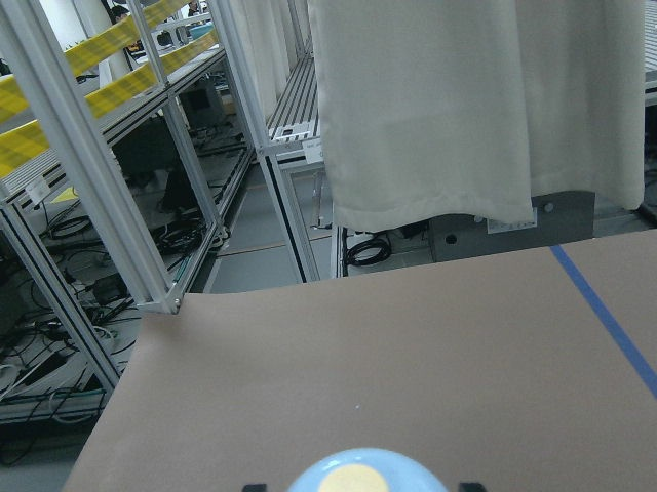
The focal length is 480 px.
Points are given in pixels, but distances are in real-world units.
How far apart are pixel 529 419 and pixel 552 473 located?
0.037 meters

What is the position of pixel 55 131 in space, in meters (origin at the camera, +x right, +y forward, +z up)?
(-0.242, 0.422, 0.104)

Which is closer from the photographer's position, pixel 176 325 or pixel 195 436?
pixel 195 436

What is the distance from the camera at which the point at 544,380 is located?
326 mm

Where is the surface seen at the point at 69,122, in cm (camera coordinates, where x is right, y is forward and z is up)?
(-23.0, 42.2, 11.2)

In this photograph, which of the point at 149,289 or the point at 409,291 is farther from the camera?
the point at 149,289

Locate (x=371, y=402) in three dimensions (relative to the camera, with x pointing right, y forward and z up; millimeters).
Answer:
(31, 351, -114)

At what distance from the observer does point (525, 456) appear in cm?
28.7

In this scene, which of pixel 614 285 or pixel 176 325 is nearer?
pixel 614 285

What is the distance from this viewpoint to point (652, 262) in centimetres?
39.0

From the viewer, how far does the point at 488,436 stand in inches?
11.99

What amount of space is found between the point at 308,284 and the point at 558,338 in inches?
9.40

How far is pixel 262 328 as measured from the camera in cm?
45.3

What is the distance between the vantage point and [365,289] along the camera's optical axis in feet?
1.515

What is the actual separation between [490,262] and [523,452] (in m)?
0.195

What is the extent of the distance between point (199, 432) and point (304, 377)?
3.57 inches

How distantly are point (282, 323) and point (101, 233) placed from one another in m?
0.191

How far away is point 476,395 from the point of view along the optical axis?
332 millimetres

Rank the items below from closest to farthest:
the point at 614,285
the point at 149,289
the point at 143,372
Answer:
the point at 614,285 < the point at 143,372 < the point at 149,289

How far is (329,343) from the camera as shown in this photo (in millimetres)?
413

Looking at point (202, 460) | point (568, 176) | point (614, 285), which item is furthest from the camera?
point (568, 176)

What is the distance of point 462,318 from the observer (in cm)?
39.7

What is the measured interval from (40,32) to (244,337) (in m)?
0.316
